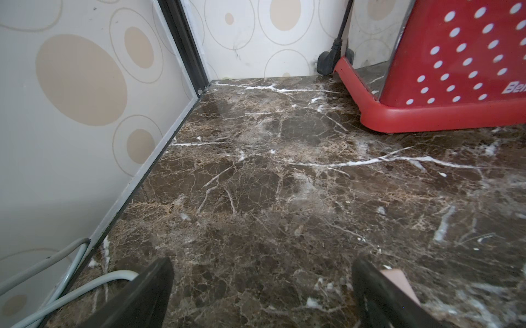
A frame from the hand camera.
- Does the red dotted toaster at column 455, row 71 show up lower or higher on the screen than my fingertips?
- Higher.
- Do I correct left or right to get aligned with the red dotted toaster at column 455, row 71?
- Right.
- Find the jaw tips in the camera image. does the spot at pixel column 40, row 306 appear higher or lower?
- Lower.
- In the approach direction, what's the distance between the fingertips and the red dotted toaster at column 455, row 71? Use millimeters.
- 131 millimeters.
